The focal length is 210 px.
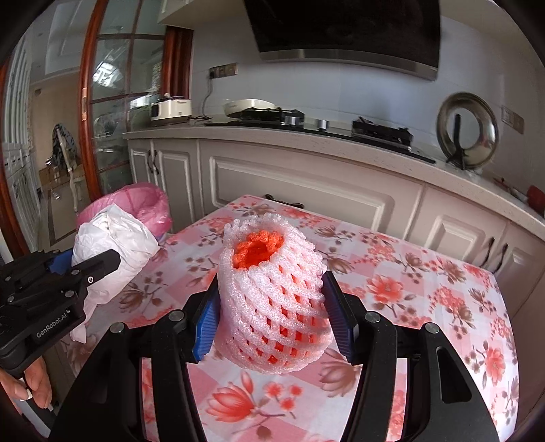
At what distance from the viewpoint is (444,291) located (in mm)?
303

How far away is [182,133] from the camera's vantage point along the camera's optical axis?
699 millimetres

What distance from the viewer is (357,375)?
0.193m

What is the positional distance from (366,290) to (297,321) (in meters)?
0.277

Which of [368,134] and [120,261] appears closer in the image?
[120,261]

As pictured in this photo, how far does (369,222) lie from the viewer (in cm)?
51.6

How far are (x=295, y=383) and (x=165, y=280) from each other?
26.0 cm

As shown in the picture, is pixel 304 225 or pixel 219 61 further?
pixel 219 61

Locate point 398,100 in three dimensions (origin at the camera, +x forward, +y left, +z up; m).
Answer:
(0.733, -0.582, 0.587)

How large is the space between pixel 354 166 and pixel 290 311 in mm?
461

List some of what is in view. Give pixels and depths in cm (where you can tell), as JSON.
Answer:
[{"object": "pink-white foam fruit net", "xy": [273, 292]}, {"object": "pink bin", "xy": [142, 204]}, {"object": "floral cloth", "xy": [426, 282], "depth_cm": 33.0}, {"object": "white bag", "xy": [114, 245], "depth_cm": 13.6}]

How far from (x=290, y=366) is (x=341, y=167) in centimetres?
47.9

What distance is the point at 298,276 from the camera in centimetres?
10.0

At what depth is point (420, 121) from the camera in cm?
72.1

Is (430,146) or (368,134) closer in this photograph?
(368,134)

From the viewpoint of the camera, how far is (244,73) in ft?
3.456

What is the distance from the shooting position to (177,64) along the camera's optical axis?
1157 mm

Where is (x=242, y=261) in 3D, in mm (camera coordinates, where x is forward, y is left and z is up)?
(106, 16, -19)
